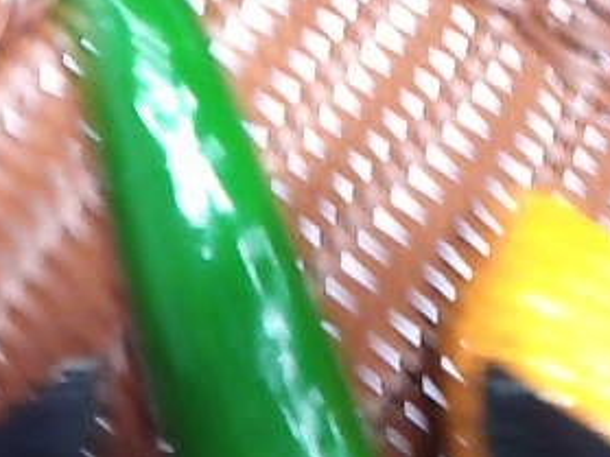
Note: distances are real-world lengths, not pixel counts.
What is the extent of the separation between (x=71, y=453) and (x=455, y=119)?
12.3 cm

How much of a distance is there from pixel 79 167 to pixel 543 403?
5.10 inches

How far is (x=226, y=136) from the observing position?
7.64 inches

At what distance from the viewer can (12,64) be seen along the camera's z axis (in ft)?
0.742

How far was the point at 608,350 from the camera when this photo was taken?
0.171 m

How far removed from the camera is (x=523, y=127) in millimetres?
222

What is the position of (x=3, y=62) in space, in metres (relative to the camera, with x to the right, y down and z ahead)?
(-0.069, -0.038, 0.225)

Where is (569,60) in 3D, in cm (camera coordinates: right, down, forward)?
(6.0, -3.8, 22.6)

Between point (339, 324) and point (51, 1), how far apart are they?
3.86 inches

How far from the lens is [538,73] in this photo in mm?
227

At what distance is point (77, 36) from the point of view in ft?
0.720

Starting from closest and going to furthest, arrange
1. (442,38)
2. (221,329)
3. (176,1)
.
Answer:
(221,329) → (176,1) → (442,38)

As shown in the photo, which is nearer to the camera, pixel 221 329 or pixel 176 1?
pixel 221 329

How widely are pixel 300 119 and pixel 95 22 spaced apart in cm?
4.9

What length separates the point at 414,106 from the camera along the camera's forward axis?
0.220 meters

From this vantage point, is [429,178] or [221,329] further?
[429,178]

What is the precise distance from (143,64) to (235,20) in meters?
0.036

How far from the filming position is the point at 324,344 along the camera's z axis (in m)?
0.185

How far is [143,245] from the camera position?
18.7 centimetres

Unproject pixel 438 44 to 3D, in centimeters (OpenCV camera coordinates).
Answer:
(3.0, -4.2, 22.5)

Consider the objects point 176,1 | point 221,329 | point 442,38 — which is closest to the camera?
point 221,329

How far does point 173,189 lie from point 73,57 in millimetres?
60
